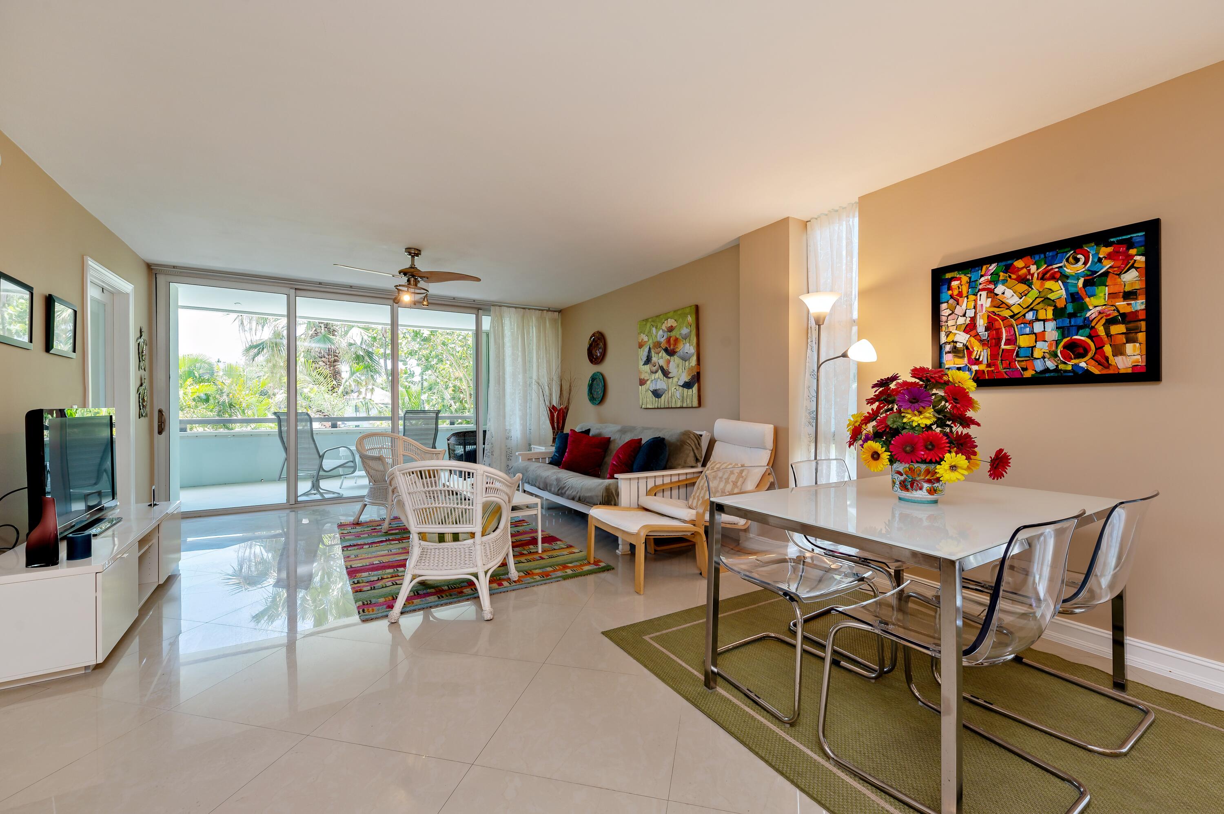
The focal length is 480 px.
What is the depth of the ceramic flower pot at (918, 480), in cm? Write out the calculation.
Opposite edges: (891, 483), (945, 484)
Real size ≈ 21.1 cm
Size in the image = √((945 - 891)² + (484 - 483)²) = 54 px
Depth = focal length × real size / size in the image = 480 × 21.1 / 54 = 187.6 cm
